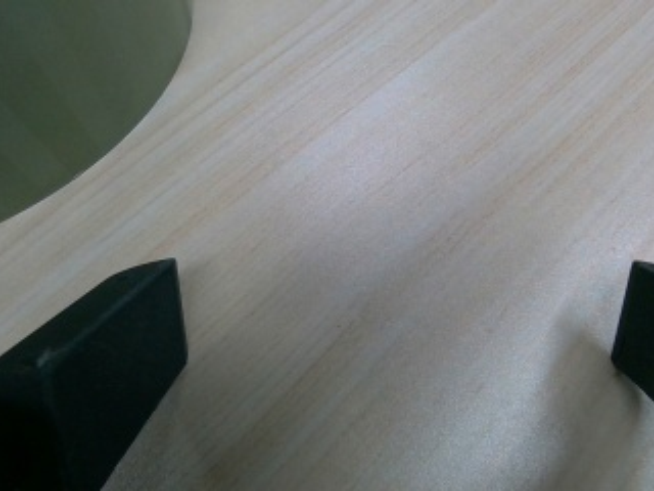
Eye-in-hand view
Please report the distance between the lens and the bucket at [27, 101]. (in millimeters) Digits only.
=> 103
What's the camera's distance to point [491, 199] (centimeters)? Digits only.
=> 11.3
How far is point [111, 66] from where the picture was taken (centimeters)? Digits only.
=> 11.5
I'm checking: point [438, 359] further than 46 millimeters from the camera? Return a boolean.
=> True
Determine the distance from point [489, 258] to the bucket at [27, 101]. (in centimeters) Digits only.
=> 11.1
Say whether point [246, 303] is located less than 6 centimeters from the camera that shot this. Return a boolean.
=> False
